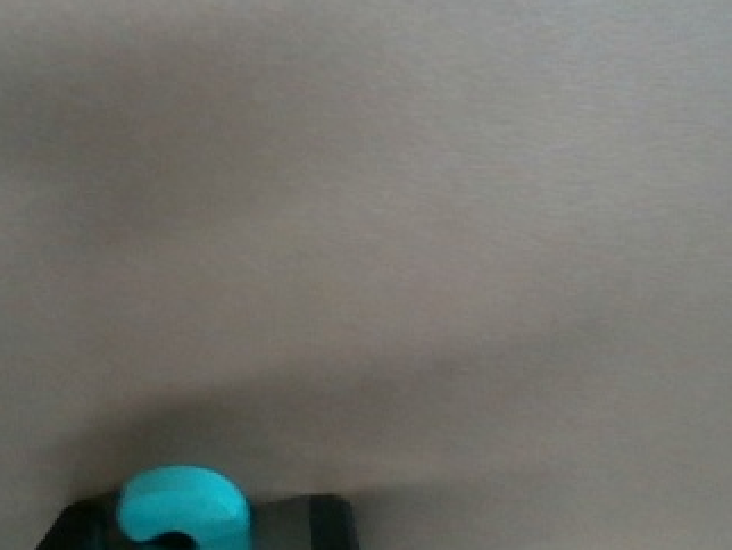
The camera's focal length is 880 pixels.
### Work out how far pixel (239, 221) is from the camera's viewpoint.
1) 14 centimetres
2) 24 centimetres
3) 43 centimetres
1

### For this image, determine the depth of pixel (558, 439).
1) 16 centimetres
2) 24 centimetres
1

### How far is pixel (5, 62) from pixel (528, 221)?
1) 9 centimetres
2) 5 centimetres
1

### Camera distance of pixel (714, 98)?
1) 15 centimetres
2) 4 centimetres
3) 7 centimetres
1

### Is it pixel (5, 62) or pixel (7, 439) that's closer to the camera?
1) pixel (5, 62)
2) pixel (7, 439)
1

### How far is pixel (528, 221) from where the picture was taken?
1) 54 centimetres
2) 8 centimetres
3) 15 centimetres
4) 28 centimetres
3

### Give me the range from the camera to pixel (510, 89).
1) 14 centimetres
2) 23 centimetres
3) 39 centimetres
1

